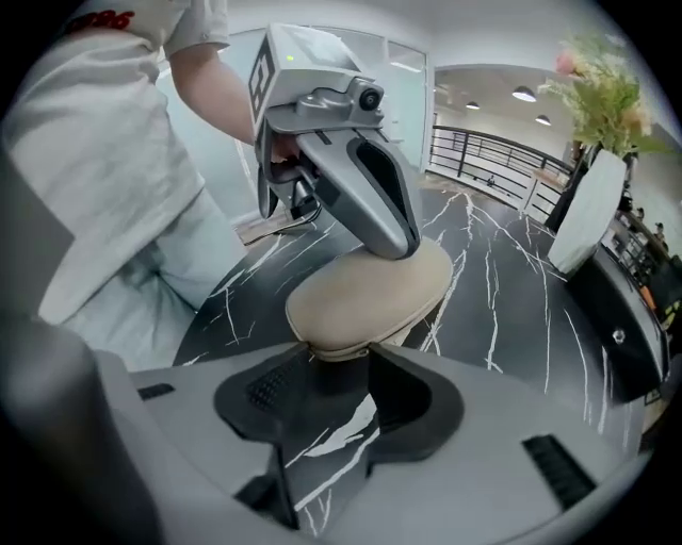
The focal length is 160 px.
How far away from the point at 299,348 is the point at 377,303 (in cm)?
5.7

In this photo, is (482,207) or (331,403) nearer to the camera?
(331,403)

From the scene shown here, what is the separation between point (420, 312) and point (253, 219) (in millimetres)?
2286

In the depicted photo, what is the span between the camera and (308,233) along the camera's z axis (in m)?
0.26

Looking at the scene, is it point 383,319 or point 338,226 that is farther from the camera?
point 338,226

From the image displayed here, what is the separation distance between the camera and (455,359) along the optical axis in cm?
11.0

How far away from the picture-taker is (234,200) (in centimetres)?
172.4

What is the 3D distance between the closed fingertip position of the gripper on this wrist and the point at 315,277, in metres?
0.05

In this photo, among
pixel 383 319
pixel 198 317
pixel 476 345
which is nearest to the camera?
pixel 383 319

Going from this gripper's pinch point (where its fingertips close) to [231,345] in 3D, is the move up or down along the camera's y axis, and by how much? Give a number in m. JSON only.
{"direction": "down", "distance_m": 0.028}

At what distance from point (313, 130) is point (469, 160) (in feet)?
11.99

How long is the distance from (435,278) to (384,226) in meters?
0.06

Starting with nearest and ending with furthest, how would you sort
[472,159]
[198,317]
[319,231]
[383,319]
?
[383,319] → [198,317] → [319,231] → [472,159]

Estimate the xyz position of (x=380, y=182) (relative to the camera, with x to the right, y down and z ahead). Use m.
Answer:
(0.033, -0.068, 0.118)

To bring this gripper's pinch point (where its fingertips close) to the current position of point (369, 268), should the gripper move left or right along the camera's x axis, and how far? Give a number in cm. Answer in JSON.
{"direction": "right", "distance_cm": 2.6}

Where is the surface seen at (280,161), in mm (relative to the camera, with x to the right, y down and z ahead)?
(-48, -85, 111)

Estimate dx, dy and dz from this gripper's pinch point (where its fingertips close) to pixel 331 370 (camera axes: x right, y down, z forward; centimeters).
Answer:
(0.0, 3.4, 1.3)

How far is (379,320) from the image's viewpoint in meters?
0.09

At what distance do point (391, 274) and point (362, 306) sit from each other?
0.093 ft

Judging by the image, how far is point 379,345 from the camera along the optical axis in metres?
0.10

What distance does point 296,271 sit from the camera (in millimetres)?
201

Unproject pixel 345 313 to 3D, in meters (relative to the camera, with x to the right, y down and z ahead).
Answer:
(0.003, 0.028, 0.095)

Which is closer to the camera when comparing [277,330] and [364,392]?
[364,392]

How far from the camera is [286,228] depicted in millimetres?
281

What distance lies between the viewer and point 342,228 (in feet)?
0.86

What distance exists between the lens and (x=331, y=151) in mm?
88

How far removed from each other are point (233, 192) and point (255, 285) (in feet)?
6.97
